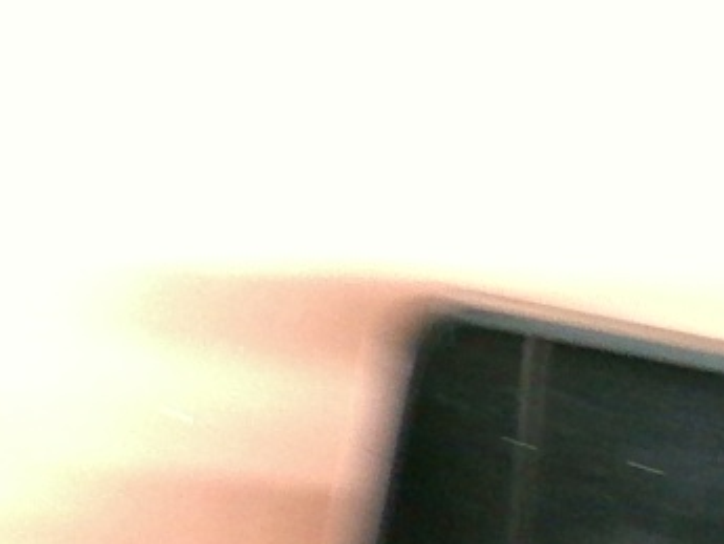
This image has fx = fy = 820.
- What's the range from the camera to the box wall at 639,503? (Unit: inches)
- About 11.6 in.
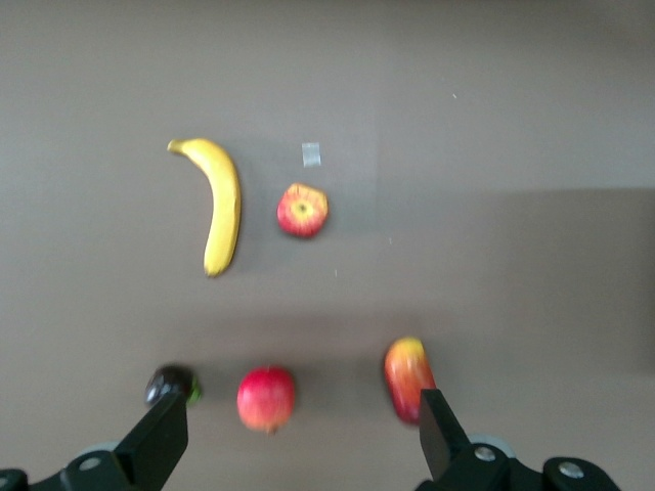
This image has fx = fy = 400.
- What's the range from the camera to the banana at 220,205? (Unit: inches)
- About 20.5 in.
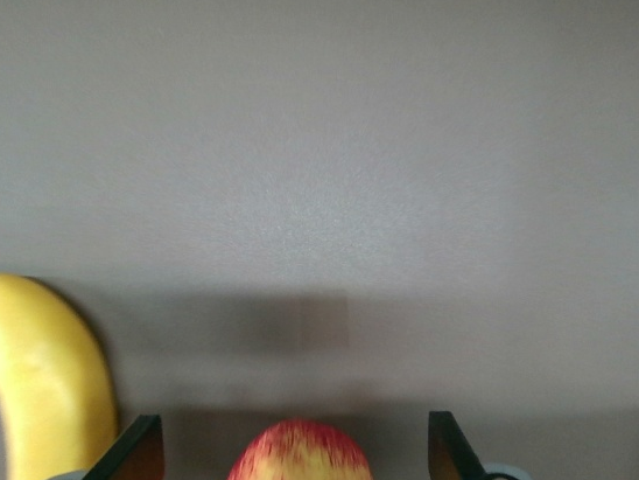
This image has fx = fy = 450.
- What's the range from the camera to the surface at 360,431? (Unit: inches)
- About 8.7 in.
